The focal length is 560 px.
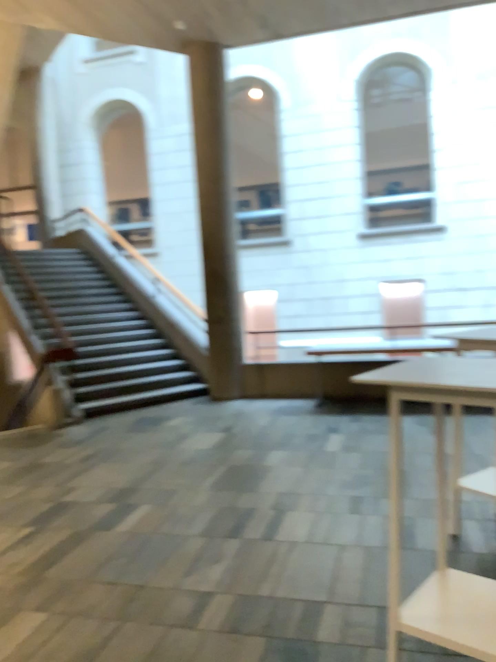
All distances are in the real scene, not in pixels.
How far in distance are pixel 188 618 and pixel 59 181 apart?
2.48 metres

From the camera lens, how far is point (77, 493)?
14.1 feet

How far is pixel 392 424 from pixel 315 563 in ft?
4.55

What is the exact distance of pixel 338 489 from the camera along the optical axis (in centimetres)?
407

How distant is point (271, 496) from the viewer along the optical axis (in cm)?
399

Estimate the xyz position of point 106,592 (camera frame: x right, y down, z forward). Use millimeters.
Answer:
(-732, 1345, 2854)

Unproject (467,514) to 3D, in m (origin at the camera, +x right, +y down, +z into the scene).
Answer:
(1.27, 1.08, 3.25)

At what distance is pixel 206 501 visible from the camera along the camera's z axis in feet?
13.0

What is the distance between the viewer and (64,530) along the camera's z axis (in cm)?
366

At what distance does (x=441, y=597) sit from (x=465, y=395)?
0.88 metres

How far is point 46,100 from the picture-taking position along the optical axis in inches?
137

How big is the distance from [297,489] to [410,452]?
1.08m

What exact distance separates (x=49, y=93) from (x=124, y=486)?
113 inches

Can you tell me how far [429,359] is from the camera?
2.03 m

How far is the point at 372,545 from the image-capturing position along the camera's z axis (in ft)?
10.4

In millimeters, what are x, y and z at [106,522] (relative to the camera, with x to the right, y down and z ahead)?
(-958, 1293, 3734)

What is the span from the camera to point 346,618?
251cm
